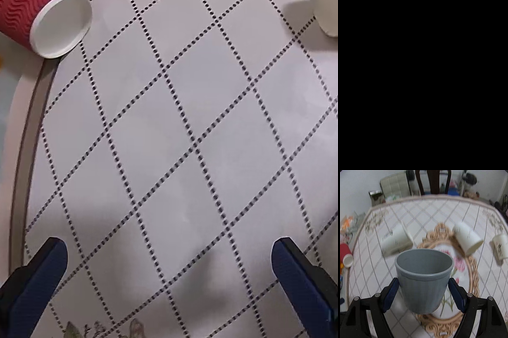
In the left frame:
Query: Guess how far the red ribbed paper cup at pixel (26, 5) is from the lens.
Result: 0.140m
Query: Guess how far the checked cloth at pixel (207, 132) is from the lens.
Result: 0.177m
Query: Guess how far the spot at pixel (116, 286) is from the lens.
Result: 0.182m
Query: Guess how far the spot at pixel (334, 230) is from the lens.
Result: 0.158m
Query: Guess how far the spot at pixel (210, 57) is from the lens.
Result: 0.179m
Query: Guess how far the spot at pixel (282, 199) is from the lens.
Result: 0.167m
